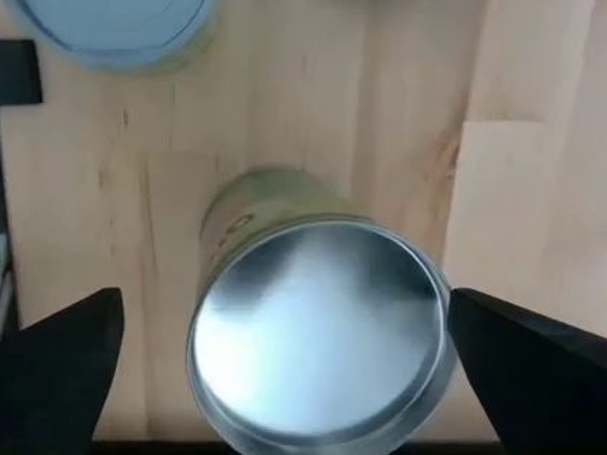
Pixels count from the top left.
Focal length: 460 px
**Less than 50 centimetres between the lens and the surface at (533, 270)? (Y/N)**
Y

**quick check: the surface at (340, 6) or the surface at (286, 418) closer to cam?**
Going with the surface at (286, 418).

**the depth at the surface at (84, 213)? Use centimetres.**
Estimated at 18.2 centimetres.

**Is the surface at (479, 341) nearer to the point the photo was taken from than the surface at (282, 93)? (Y/N)**
Y

**What's the range from the camera to the surface at (433, 87)? Use centimetres.**
19.0 centimetres.

**Taking depth into account, what's the distance between the surface at (533, 270) and the surface at (84, 213)? Use centimetres.**
approx 19.9 centimetres

**Could you work out the distance between the surface at (340, 6) and the surface at (286, 418)? Use centimetres.**
roughly 14.6 centimetres

